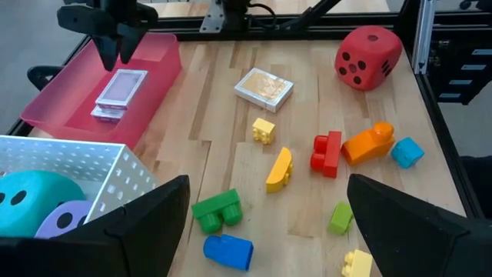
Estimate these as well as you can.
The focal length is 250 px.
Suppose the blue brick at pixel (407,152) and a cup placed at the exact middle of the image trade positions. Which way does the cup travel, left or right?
Right
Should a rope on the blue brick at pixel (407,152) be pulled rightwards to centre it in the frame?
No
